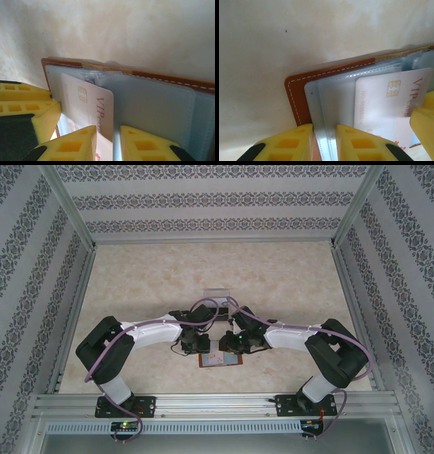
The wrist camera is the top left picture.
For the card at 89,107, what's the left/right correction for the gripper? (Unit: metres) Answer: Left 0.015 metres.
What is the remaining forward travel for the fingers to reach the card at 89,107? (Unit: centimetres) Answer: 1.4 centimetres.
